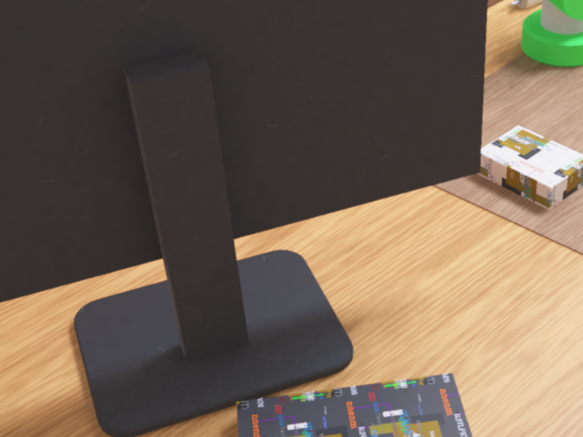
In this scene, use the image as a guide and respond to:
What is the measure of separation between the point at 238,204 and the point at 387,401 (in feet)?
0.641

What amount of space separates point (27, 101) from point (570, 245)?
52.0 cm

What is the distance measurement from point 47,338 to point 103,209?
0.628ft

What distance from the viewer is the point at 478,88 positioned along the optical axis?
2.679ft

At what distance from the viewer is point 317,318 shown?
0.876 metres

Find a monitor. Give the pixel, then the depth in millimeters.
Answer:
(176, 166), 732 millimeters

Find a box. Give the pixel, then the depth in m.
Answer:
(535,167), 0.997 m

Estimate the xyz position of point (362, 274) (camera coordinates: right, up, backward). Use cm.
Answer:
(6.7, -5.2, -93.4)

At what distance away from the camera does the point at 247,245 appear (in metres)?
0.982

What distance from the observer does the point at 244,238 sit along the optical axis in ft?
3.253

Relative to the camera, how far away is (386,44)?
2.505ft

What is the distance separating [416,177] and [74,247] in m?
0.289

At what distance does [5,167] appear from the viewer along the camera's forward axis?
2.354ft

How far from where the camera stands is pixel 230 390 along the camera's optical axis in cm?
81.7

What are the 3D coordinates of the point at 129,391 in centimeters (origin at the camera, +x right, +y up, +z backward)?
(-13.4, -14.3, -82.5)

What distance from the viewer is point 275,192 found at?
80.9cm

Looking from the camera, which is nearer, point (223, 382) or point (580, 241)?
point (223, 382)
